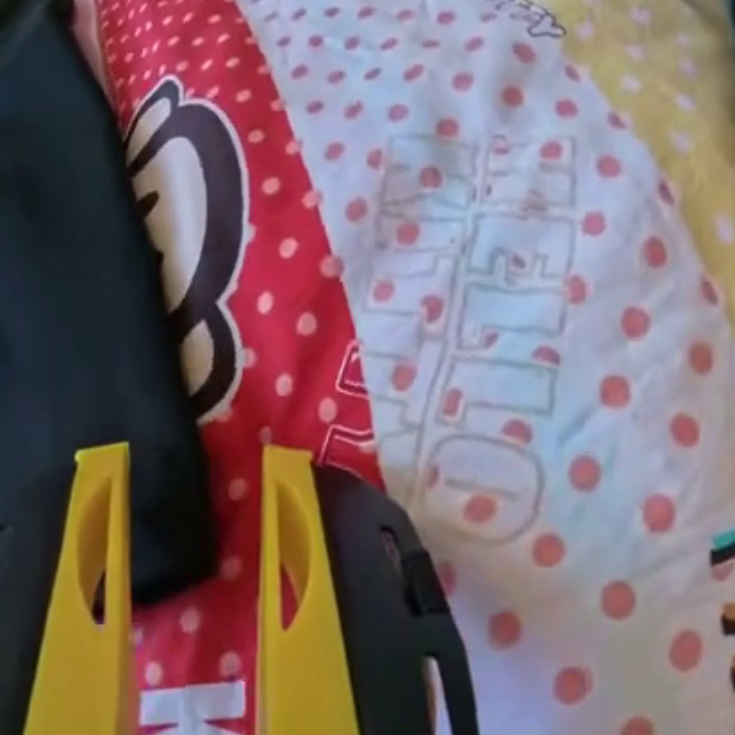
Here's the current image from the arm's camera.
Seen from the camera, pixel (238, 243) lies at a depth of 169 mm.
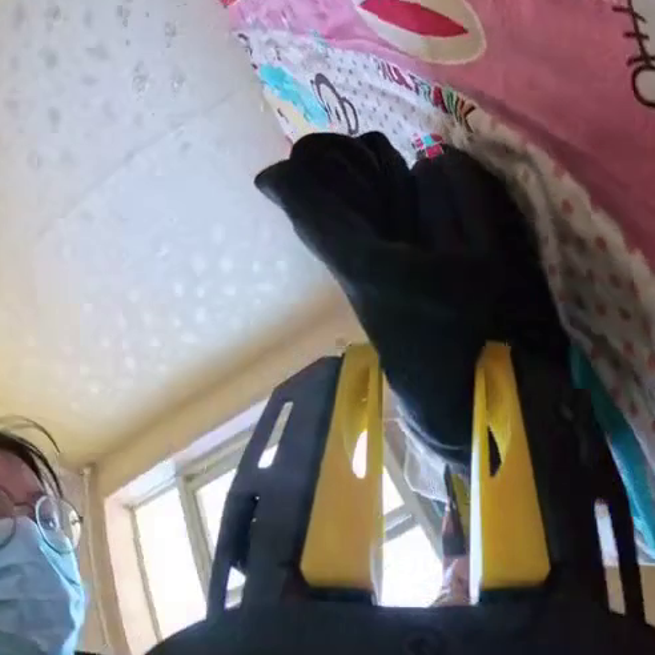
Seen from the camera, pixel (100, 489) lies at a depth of 2173 mm.
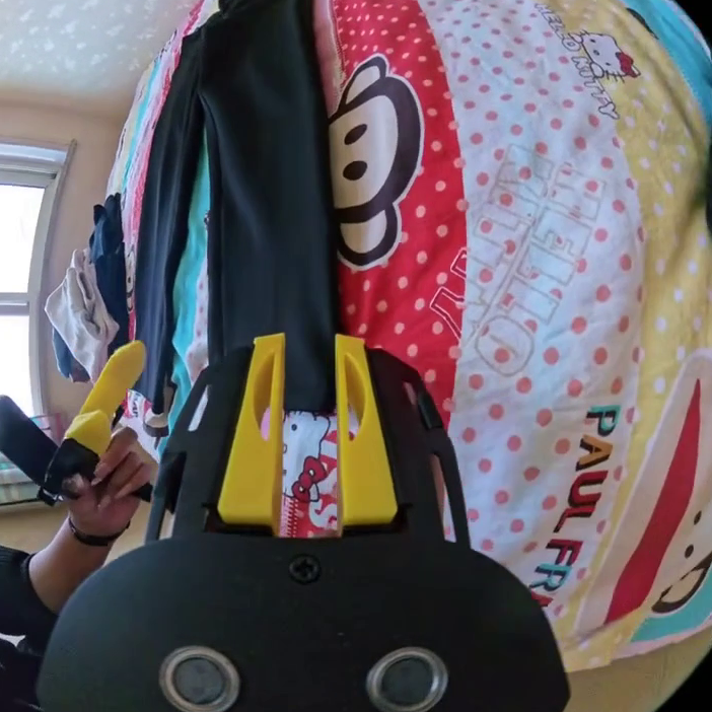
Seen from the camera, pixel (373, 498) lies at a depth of 65 mm.
